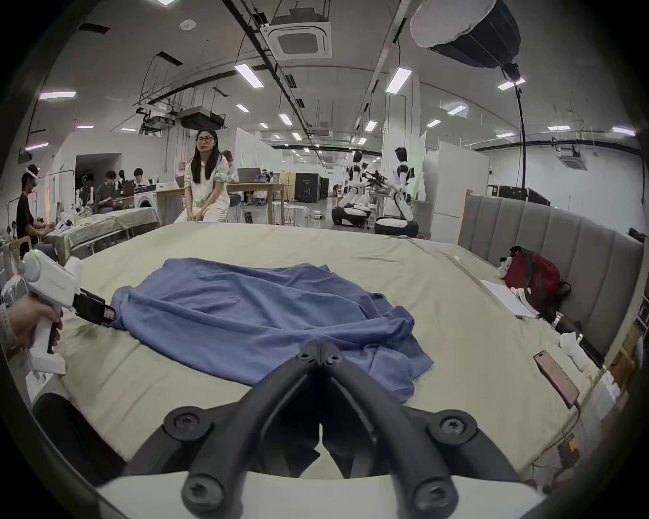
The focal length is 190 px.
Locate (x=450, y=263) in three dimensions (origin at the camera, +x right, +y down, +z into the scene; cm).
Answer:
(53.5, 1.4, 71.0)

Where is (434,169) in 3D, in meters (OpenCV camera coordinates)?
(1.864, -1.520, 2.683)

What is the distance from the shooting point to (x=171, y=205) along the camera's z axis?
2.078 m

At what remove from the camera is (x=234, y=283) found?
421mm

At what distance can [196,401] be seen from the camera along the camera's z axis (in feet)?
0.510

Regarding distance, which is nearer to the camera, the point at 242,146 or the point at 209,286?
the point at 209,286

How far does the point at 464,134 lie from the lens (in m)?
5.248

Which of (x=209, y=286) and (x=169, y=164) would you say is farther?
(x=169, y=164)

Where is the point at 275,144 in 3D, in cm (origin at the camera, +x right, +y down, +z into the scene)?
(-213.2, -501.1, 726.7)

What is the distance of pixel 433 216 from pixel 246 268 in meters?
3.147

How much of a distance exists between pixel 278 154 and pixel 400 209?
22.748 feet

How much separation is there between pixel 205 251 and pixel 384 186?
9.622 feet

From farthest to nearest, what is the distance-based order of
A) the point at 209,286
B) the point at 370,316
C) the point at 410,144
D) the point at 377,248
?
the point at 410,144 → the point at 377,248 → the point at 209,286 → the point at 370,316

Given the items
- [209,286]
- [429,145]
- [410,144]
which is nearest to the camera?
[209,286]

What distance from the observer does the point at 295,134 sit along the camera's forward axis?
709.1 centimetres

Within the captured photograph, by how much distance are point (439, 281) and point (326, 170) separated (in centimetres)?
795.4

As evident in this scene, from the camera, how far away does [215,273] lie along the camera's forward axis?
0.451m

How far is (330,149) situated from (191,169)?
7158 mm

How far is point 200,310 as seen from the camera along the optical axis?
31.5cm

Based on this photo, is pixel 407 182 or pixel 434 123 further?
pixel 434 123

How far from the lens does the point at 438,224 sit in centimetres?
281.9

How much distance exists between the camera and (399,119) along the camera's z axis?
15.188ft

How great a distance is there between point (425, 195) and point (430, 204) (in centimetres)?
32.6
